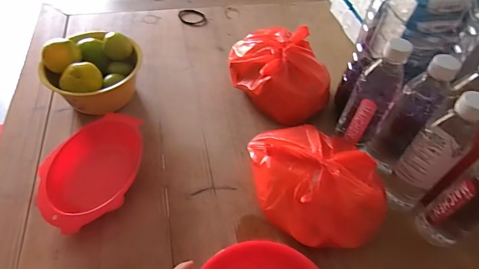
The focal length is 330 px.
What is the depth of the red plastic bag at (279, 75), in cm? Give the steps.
Endpoints: (229, 75), (330, 75)
Physical size: about 20.0 cm
Size in the image = 330 - 229 = 101 px
Depth = focal length * physical size / size in the image = 330 * 20.0 / 101 = 65.3 cm
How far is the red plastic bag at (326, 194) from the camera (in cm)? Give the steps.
Endpoints: (254, 186), (383, 186)
Physical size: about 20.2 cm
Size in the image = 383 - 254 = 129 px
Depth = focal length * physical size / size in the image = 330 * 20.2 / 129 = 51.7 cm
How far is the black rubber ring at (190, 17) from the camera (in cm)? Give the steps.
Endpoints: (177, 14), (207, 22)
Physical size: about 8.0 cm
Size in the image = sqrt((207 - 177)^2 + (22 - 14)^2) = 31 px
Depth = focal length * physical size / size in the image = 330 * 8.0 / 31 = 85.2 cm
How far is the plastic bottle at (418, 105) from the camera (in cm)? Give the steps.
Endpoints: (454, 56), (373, 159)
Physical size: about 19.0 cm
Size in the image = sqrt((454 - 373)^2 + (159 - 56)^2) = 131 px
Depth = focal length * physical size / size in the image = 330 * 19.0 / 131 = 47.9 cm
